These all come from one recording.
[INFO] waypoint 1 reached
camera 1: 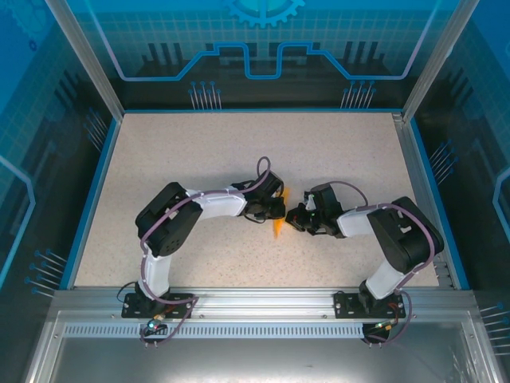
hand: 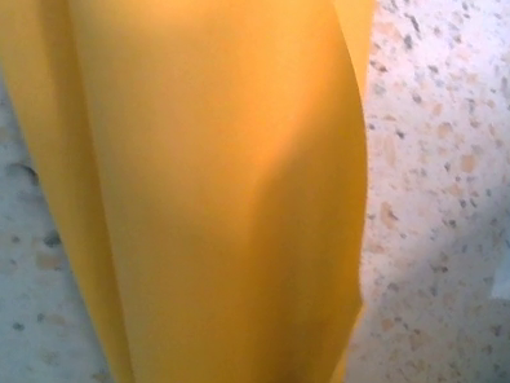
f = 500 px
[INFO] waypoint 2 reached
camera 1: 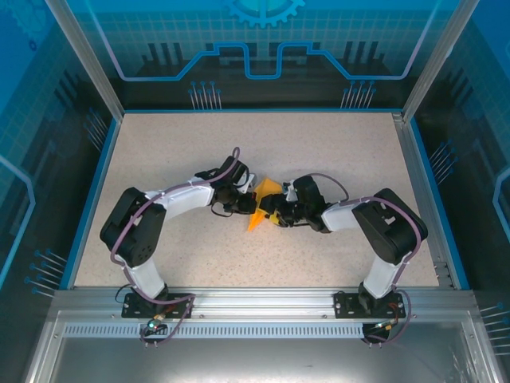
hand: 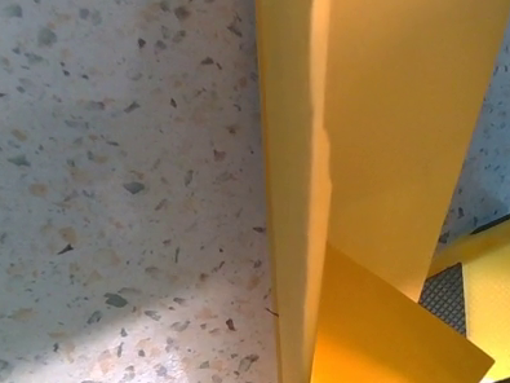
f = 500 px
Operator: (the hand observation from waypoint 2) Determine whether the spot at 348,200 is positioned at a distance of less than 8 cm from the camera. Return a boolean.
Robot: False
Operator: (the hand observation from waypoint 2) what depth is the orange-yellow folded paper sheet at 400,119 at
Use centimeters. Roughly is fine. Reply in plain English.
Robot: The depth is 14 cm.
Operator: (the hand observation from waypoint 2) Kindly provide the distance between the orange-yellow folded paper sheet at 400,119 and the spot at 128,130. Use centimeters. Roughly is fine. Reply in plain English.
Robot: Approximately 7 cm.
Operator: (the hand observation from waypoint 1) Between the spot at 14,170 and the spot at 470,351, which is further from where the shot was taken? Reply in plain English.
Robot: The spot at 470,351 is the farther one.
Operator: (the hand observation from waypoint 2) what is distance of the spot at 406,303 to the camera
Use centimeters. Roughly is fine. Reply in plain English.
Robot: Approximately 12 cm.
